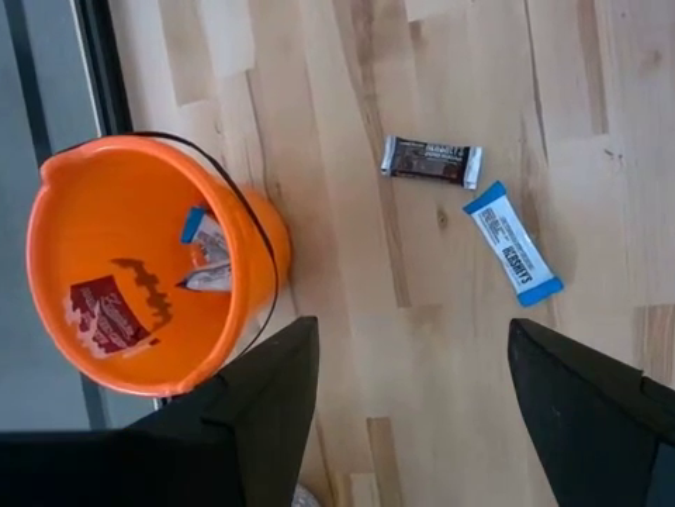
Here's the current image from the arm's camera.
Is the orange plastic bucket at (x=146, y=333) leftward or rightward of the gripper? Left.
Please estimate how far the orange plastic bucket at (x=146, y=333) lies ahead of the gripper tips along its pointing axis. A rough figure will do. Around 21 cm.
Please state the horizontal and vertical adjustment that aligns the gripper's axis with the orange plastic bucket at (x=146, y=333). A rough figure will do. Left: 19 cm / down: 12 cm.
